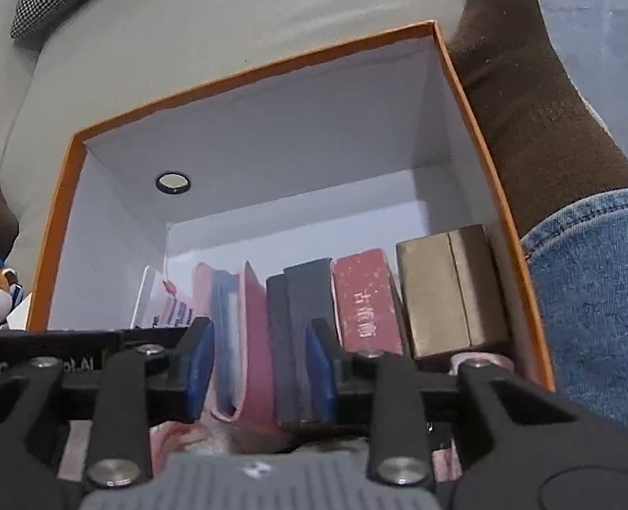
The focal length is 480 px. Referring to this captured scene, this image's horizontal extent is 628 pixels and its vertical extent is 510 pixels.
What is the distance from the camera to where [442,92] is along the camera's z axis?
0.236m

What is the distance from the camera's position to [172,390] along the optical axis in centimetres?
9.1

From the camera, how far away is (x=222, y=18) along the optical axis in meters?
0.449

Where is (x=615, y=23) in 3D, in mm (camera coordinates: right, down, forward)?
(585, -413, 718)

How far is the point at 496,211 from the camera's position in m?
0.172

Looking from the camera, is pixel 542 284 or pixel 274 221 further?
pixel 274 221

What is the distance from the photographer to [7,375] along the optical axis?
0.078 metres

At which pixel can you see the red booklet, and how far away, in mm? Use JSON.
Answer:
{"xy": [368, 300], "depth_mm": 186}

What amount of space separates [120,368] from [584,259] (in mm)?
177

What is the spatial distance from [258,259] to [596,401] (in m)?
0.218

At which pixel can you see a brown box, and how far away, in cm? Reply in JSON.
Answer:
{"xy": [456, 290], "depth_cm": 20.2}

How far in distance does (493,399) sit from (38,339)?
11.0 cm

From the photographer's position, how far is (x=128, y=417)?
0.070 metres

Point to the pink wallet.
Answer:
[233,336]

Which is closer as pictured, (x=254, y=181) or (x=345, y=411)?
(x=345, y=411)

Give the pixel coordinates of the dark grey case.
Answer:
(299, 336)

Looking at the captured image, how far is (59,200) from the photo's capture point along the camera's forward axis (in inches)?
9.17

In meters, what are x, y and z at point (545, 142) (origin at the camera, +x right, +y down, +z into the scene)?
(0.125, -0.057, 0.237)

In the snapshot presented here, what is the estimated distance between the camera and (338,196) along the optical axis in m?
0.312

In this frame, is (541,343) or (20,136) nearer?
(541,343)

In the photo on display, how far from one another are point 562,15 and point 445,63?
0.809 meters
